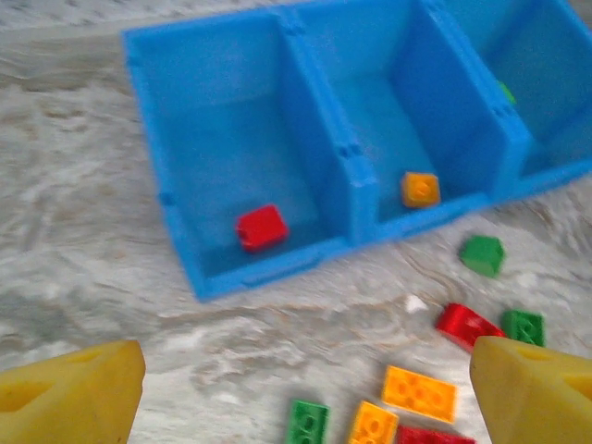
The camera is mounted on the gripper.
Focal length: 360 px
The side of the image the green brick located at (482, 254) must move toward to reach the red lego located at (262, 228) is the left.
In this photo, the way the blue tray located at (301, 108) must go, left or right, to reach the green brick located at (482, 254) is right.
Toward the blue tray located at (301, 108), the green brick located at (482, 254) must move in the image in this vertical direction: up.
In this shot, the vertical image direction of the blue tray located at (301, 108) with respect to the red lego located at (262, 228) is up.
